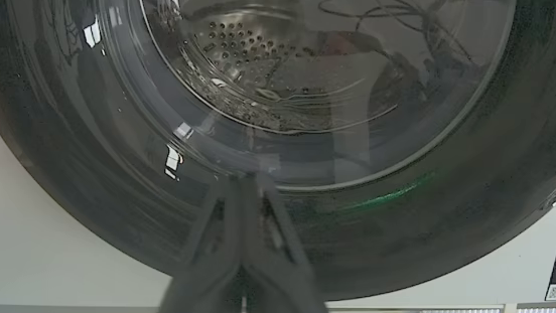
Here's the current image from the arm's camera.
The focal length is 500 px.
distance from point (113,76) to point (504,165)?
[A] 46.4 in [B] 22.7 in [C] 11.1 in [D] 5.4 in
[C]
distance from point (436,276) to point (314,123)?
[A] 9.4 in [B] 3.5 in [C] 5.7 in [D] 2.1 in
[C]
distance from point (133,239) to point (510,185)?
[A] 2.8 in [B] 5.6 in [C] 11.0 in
[C]
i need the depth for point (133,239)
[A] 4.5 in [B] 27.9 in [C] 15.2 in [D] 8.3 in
[C]
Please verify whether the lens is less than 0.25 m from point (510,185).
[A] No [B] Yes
[A]
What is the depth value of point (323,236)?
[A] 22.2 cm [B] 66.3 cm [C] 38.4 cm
[C]
